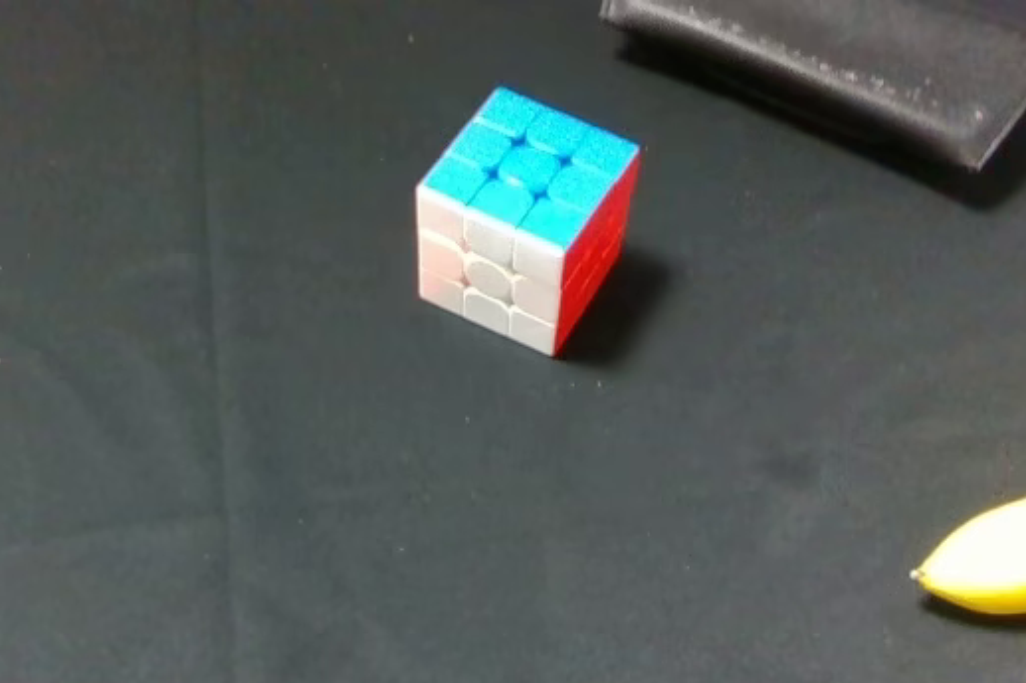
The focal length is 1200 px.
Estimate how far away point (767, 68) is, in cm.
47.1
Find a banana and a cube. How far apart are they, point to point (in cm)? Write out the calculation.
Banana: pixel (1005, 563), depth ≈ 36.2 cm
Cube: pixel (525, 198), depth ≈ 39.2 cm
Difference in the image plane ≈ 18.2 cm
Depth difference = 39.2 - 36.2 = 3.0 cm
Distance = sqrt(difference in the image plane^2 + depth difference^2) = sqrt(18.2^2 + 3.0^2) = 18.4 cm
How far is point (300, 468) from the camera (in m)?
0.399
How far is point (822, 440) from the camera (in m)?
0.408
